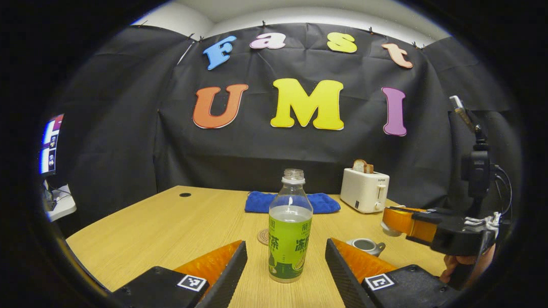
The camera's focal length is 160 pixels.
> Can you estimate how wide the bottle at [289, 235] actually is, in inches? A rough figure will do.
2 inches.
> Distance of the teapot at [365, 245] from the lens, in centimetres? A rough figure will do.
22 centimetres.
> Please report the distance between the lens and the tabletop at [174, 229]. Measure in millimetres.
314 millimetres.
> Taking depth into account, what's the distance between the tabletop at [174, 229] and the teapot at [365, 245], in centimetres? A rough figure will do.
42 centimetres.
